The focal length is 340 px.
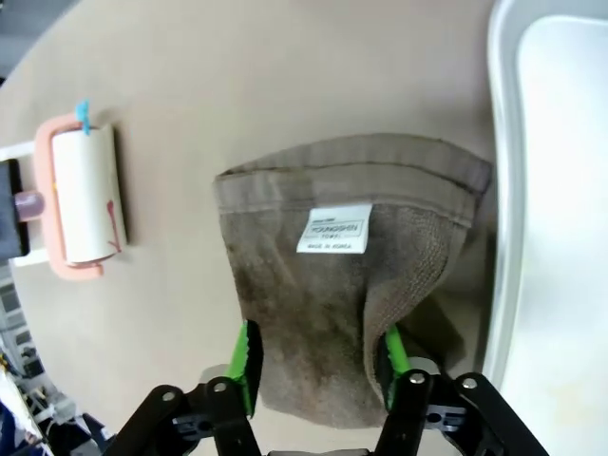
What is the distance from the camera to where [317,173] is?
157 mm

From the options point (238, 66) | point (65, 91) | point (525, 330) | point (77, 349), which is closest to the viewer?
point (525, 330)

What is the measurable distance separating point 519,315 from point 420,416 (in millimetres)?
110

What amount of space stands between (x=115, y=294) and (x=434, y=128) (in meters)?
0.320

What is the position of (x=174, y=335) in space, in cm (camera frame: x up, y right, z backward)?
(-8.9, -11.5, -28.5)

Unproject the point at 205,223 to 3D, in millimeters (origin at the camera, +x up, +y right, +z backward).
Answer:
(8, -69, -236)

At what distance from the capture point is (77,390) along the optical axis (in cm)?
46.5

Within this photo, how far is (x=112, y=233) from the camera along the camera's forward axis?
255 mm

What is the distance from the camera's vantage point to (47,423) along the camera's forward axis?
1.459 metres

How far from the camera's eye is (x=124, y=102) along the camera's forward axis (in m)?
0.249

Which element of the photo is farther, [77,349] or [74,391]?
[74,391]

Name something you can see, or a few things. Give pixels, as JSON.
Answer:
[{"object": "brown towel", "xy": [351, 275]}]

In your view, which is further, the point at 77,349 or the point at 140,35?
the point at 77,349

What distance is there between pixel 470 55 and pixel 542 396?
0.195m

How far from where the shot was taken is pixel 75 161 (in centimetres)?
22.3

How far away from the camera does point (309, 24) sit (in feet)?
0.563

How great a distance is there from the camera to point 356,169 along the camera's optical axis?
150 mm

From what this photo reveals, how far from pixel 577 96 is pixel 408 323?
153 mm
